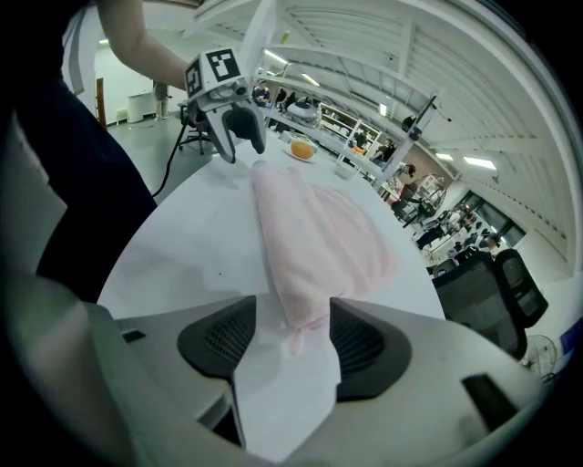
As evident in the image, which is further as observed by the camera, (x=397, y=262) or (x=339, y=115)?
(x=339, y=115)

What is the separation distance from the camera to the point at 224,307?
0.070m

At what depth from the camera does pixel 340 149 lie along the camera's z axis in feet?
4.063

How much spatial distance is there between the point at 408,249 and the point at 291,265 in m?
0.423

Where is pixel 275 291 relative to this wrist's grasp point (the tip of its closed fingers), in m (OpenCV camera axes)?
(-0.013, 0.024, 0.052)

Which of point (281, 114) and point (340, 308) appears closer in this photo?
point (340, 308)

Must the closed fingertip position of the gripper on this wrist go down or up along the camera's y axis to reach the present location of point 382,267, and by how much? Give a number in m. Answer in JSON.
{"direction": "down", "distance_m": 0.030}

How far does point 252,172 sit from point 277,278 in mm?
261

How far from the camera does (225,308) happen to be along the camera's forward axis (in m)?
0.069

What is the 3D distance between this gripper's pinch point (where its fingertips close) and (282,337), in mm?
68

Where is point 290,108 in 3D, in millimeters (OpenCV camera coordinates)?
(-19, -1345, 1253)

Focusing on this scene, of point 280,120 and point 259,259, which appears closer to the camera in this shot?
point 259,259

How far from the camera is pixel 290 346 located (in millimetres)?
122

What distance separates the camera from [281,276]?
0.164m

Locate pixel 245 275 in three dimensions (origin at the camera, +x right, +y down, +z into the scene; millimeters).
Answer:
(-57, 58, 158)

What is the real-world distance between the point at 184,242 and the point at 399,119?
6123 millimetres

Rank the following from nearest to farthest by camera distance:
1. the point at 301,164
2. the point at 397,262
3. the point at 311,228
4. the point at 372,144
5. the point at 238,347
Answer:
the point at 238,347, the point at 311,228, the point at 397,262, the point at 301,164, the point at 372,144

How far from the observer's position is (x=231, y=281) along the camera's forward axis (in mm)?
148

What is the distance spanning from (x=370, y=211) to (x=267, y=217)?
367 millimetres

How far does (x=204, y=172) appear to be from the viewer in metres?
0.258

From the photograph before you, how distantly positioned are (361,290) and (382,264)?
0.104 meters

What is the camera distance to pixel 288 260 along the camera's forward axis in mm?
175

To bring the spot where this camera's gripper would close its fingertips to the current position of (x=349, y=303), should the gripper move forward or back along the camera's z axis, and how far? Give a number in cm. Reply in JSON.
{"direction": "back", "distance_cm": 3.0}

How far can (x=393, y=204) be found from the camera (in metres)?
2.754

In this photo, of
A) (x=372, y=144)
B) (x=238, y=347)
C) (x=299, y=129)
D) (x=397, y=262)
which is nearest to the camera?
(x=238, y=347)

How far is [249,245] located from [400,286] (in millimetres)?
317

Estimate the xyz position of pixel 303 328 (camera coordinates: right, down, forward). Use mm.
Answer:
(14, 117, 138)
